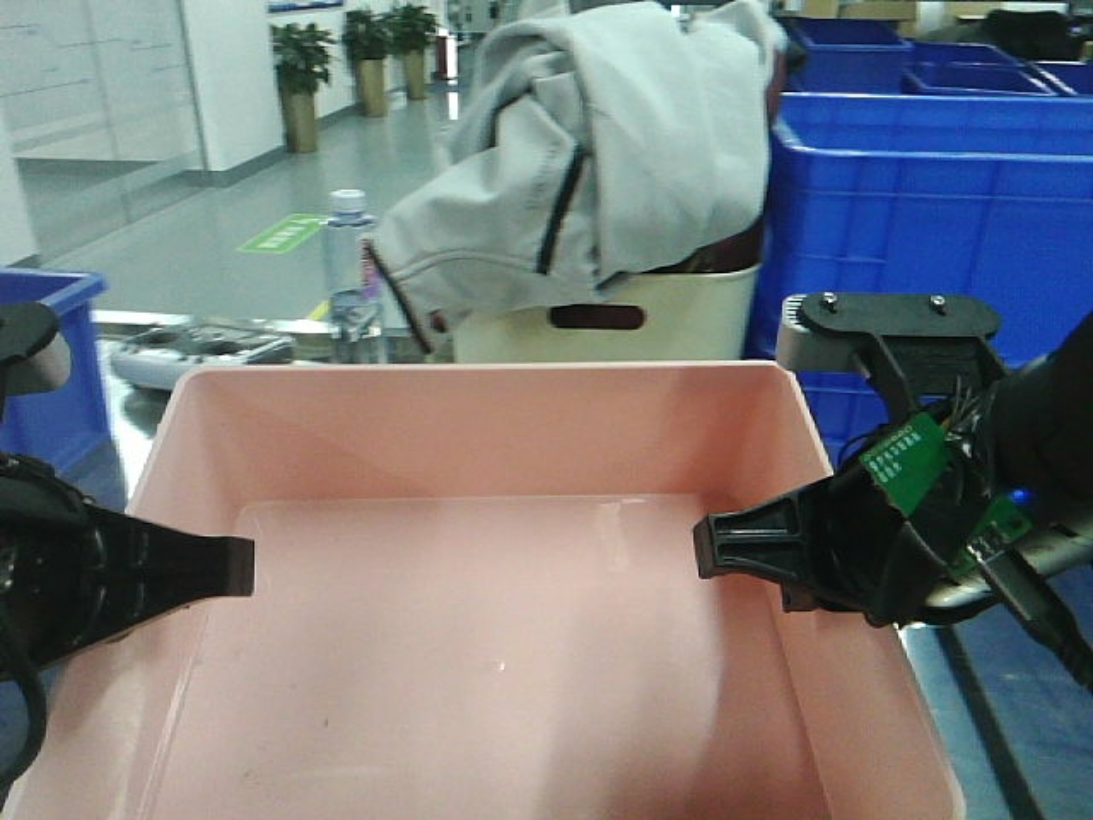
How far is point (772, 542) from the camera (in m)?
0.32
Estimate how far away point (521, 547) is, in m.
0.48
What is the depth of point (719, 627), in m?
0.44
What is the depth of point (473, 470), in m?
0.49
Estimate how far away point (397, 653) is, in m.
0.43
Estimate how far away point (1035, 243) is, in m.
0.61
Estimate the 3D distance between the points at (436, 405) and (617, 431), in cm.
10.3
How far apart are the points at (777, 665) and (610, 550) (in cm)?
10.8
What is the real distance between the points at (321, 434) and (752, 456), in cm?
24.4
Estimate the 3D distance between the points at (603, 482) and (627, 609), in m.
0.08
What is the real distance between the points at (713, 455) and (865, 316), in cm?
18.0
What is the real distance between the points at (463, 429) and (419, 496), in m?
0.06
